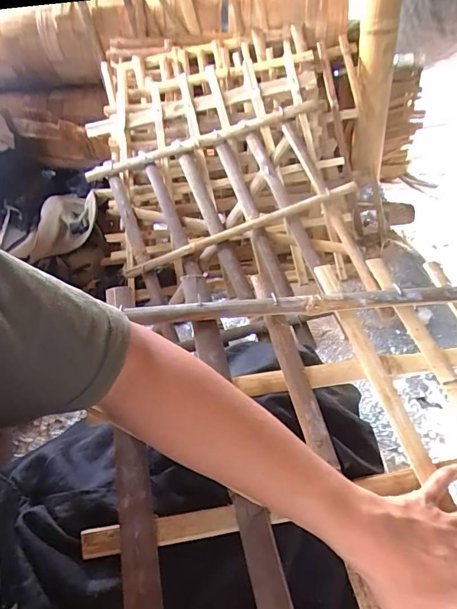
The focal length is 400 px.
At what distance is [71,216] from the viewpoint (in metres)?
0.926

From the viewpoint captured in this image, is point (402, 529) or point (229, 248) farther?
point (229, 248)

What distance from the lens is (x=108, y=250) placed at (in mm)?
917

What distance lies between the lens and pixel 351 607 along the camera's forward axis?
0.377 meters

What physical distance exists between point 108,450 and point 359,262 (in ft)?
1.764

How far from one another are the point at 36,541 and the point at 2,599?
4.4 cm

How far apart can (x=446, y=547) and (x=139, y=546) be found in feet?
0.790

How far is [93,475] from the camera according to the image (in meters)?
0.385

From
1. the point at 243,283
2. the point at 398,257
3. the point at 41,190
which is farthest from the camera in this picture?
the point at 41,190

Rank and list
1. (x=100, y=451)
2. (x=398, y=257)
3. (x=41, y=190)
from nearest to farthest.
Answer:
1. (x=100, y=451)
2. (x=398, y=257)
3. (x=41, y=190)

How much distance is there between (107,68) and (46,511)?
3.281 feet

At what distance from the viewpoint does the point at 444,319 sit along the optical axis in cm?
72.5

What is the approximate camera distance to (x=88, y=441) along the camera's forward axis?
0.422 metres

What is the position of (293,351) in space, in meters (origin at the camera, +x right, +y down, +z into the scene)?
(0.073, 0.053, 0.444)

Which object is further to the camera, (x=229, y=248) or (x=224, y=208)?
(x=224, y=208)

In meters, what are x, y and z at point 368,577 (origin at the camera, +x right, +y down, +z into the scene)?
(0.104, 0.204, 0.295)

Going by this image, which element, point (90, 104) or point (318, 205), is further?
point (90, 104)

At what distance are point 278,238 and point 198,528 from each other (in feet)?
1.885

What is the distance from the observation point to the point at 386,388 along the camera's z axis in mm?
435

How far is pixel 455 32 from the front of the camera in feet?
5.065

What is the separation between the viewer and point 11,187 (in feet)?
3.297

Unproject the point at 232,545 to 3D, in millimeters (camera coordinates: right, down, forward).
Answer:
(3, 208, 340)

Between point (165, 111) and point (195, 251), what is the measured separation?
0.380 meters
